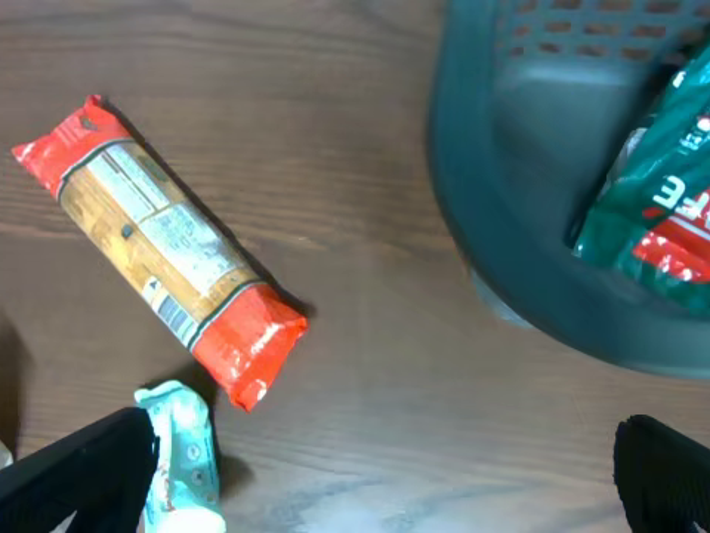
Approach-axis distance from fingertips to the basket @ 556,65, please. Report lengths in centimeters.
Close to 37.8 centimeters.
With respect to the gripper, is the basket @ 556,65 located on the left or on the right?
Right, that's it.
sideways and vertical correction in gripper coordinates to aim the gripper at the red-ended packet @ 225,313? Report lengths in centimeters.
Move the gripper 12.1 centimeters to the left and 12.1 centimeters down.
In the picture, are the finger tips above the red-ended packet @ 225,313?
No.
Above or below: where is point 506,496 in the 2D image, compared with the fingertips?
In the 2D image, point 506,496 is below the fingertips.
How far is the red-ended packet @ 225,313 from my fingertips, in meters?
roughly 0.297 meters
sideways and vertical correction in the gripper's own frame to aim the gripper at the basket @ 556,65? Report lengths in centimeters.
Aligning the claw with the basket @ 556,65 in the tool frame takes 15.0 centimeters to the right and 4.6 centimeters up.
